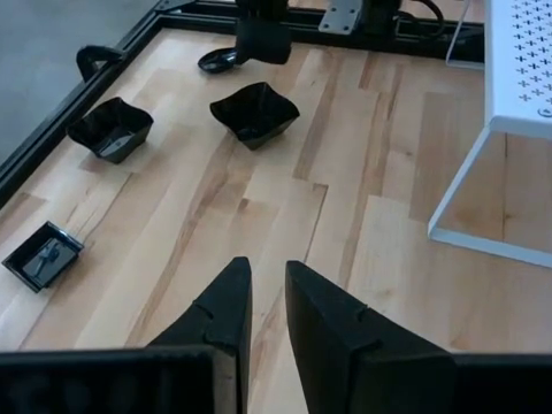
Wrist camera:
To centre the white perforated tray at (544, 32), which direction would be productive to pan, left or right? right
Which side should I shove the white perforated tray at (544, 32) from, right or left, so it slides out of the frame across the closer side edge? left
